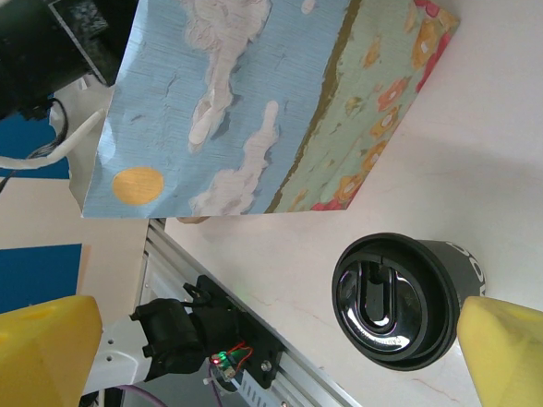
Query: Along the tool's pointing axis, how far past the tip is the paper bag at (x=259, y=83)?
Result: About 157 mm
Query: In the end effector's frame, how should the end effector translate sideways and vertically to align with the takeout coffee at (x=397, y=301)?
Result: Right: 74 mm, down: 92 mm
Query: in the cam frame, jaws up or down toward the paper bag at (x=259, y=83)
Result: Up
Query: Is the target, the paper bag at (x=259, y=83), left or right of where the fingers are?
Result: Left
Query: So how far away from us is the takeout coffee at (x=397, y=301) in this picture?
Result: About 223 mm
